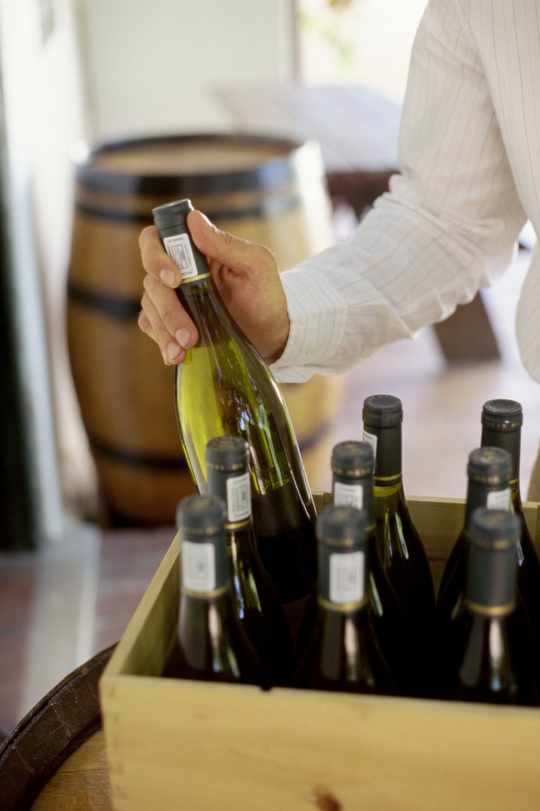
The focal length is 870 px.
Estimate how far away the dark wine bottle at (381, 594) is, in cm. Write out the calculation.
Edge pixels: (354, 441), (398, 683)
True size ≈ 18.8 cm
Size in pixels = √((398 - 354)² + (683 - 441)²) = 246 px
Distance from the camera = focal length × true size / size in pixels = 870 × 18.8 / 246 = 66.5 cm
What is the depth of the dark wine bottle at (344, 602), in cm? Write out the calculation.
Edge pixels: (353, 508), (339, 692)
True size ≈ 12.6 cm
Size in pixels = √((353 - 339)² + (692 - 508)²) = 185 px
Distance from the camera = focal length × true size / size in pixels = 870 × 12.6 / 185 = 59.3 cm
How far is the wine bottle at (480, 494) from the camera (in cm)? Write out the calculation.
Edge pixels: (489, 447), (449, 620)
True size ≈ 11.2 cm
Size in pixels = √((489 - 449)² + (620 - 447)²) = 178 px
Distance from the camera = focal length × true size / size in pixels = 870 × 11.2 / 178 = 54.7 cm
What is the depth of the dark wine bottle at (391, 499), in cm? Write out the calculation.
Edge pixels: (376, 395), (418, 631)
True size ≈ 21.0 cm
Size in pixels = √((418 - 376)² + (631 - 395)²) = 240 px
Distance from the camera = focal length × true size / size in pixels = 870 × 21.0 / 240 = 76.1 cm
